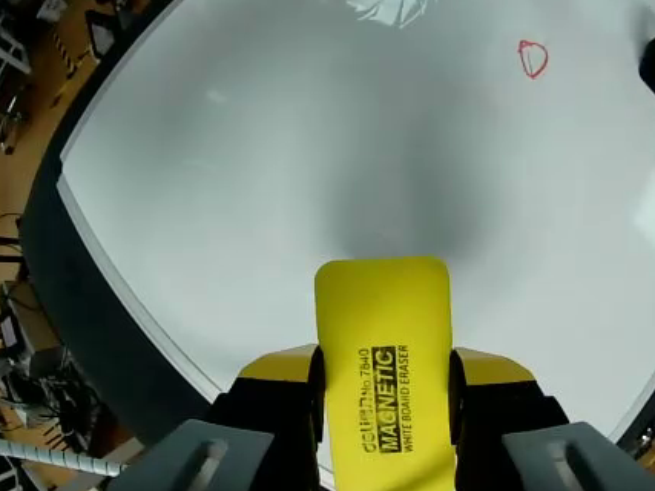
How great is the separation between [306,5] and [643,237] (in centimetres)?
32.9

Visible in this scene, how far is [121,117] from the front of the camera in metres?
0.237

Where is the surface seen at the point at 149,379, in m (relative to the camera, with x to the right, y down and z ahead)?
(-0.155, 0.115, 0.229)

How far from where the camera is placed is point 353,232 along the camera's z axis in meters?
0.199

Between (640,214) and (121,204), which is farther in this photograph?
(121,204)

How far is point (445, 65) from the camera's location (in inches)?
7.42

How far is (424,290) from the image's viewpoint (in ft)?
0.346

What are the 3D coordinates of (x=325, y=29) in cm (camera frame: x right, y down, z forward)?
(-0.8, -15.9, 20.4)

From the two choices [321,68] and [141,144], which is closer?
[321,68]

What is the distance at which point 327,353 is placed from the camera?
0.104m

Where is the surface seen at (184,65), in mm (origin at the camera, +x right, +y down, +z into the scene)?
(-129, -145, 225)

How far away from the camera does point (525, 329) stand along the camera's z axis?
0.179 m

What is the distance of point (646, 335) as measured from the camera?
0.156 meters

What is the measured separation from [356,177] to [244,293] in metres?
0.106

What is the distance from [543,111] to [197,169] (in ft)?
0.832

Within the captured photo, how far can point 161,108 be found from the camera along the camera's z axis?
8.96 inches

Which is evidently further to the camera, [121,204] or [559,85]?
[121,204]

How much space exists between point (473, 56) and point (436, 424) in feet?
0.744

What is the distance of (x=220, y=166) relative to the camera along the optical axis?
0.707ft

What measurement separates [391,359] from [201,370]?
17.5 cm

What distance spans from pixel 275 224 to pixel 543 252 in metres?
0.177
